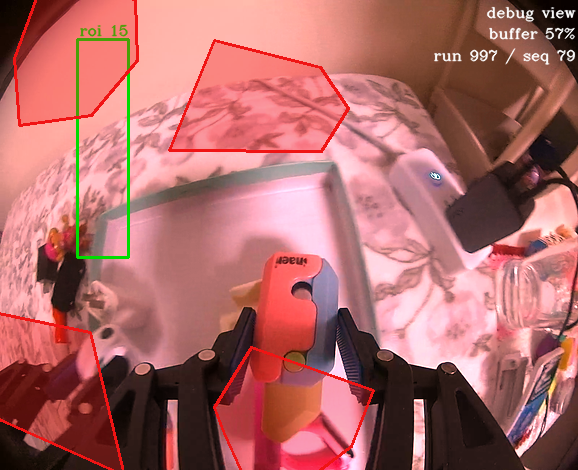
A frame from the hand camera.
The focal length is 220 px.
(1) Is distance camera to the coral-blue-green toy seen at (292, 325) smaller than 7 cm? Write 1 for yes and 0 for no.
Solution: 0
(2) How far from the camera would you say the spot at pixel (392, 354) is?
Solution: 7.6 cm.
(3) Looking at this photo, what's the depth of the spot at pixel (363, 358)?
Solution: 7.8 cm.
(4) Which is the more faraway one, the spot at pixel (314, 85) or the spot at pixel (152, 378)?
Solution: The spot at pixel (314, 85).
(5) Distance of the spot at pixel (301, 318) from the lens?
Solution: 10.8 cm.
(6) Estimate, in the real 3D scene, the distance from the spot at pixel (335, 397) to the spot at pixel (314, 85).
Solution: 35.5 cm.
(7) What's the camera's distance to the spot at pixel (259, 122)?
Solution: 21.9 cm.
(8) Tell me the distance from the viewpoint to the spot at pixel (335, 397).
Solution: 13.7 cm.
